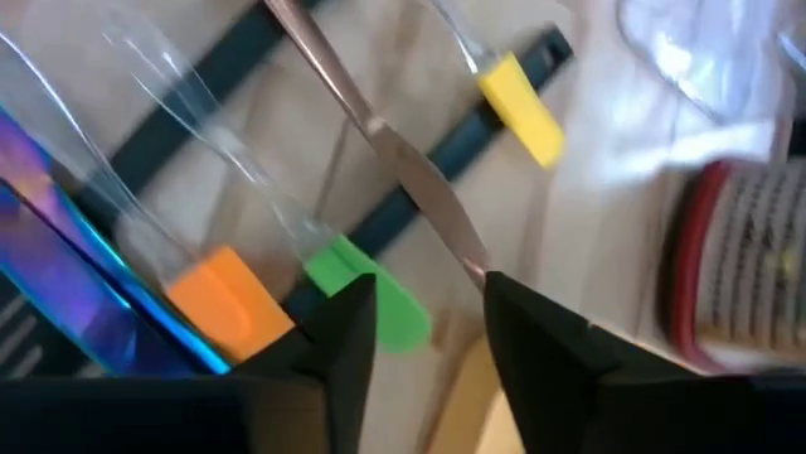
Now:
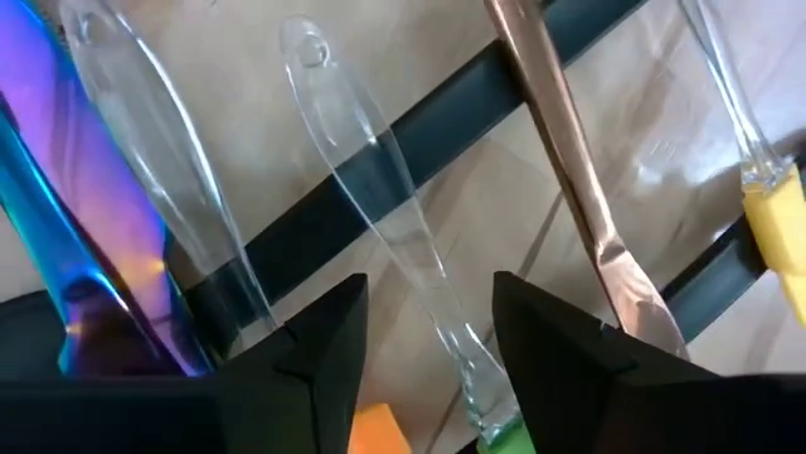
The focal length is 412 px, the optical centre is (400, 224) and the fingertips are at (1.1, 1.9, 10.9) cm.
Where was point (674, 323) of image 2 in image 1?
[434, 167]
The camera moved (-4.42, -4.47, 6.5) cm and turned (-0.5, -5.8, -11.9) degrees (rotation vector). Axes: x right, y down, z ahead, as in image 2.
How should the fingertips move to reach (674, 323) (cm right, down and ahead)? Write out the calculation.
Same point in image 1: (434, 167)
Lens distortion: small
With the camera's turn undone = (434, 167) rotated by (0.5, 5.8, 11.9) degrees = (488, 175)
Disparity in x = 488 - 674 = -186 px
Pixels from centre = 488 - 400 = 88 px
Depth = (focal length × move right - pixels from centre × move ahead) / disparity = (412 × (-4.42) - 88 × 6.5) / (-186) = (-1821.04 - 572) / (-186) = -2393.04 / (-186) = 12.9 cm
Right of the camera = (x - centre x) × depth / focal length = (674 - 400) × 12.9 / 412 = 8.6 cm
Down from the camera = (y - centre y) × depth / focal length = (323 - 224) × 12.9 / 412 = 3.1 cm
Offset = (right, down, depth) - fingertips = (8.6, 3.1, 12.9) - (1.1, 1.9, 10.9) = (7.5, 1.2, 2.0) cm
Between the fingers? no
